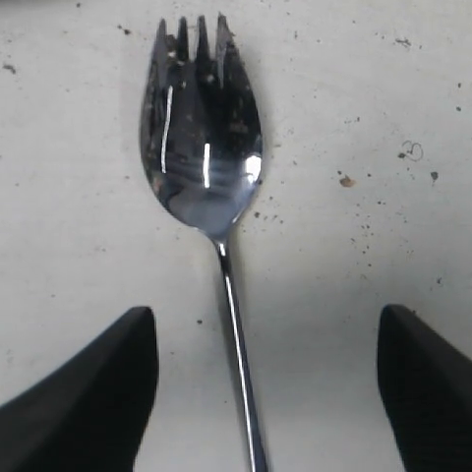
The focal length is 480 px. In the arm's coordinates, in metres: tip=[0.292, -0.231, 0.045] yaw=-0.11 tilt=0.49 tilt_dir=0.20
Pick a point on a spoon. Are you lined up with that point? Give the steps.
Spoon: at (201, 130)
Spot straight below the gripper: (202, 281)
Gap right in the picture: about -0.004 m
Gap up in the picture: about 0.050 m
Picture right, in the arm's axes = (cos(yaw), sin(yaw)) = (cos(-0.11), sin(-0.11)) = (0.994, -0.110)
Picture up, in the arm's axes = (-sin(yaw), cos(yaw)) = (0.110, 0.994)
Move = gap right * picture right + gap up * picture up = -0.004 * (0.994, -0.110) + 0.050 * (0.110, 0.994) = (0.002, 0.050) m
Target = tip + move = (0.292, -0.231) + (0.002, 0.050) = (0.294, -0.181) m
Distance to move = sqrt(0.002^2 + 0.050^2) = 0.050 m
Lined up (within 0.02 m)? 0.050 >= 0.02, so no
